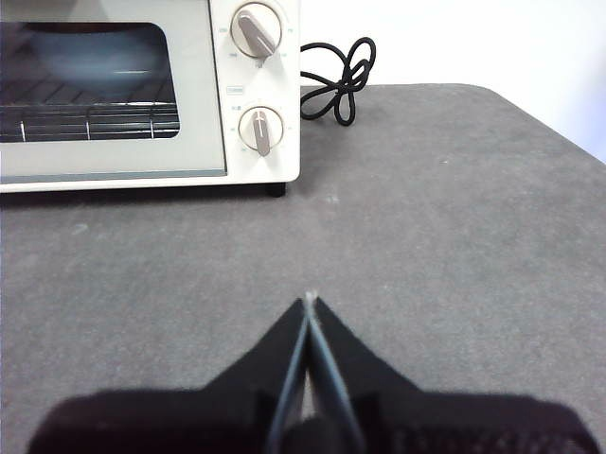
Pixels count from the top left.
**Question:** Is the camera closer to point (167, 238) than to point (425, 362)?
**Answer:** no

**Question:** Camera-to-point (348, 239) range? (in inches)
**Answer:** 14.2 in

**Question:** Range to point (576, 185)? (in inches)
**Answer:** 18.0 in

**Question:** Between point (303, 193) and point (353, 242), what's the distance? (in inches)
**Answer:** 3.6 in

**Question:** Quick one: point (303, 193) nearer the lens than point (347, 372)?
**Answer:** no

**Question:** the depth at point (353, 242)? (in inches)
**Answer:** 14.1 in

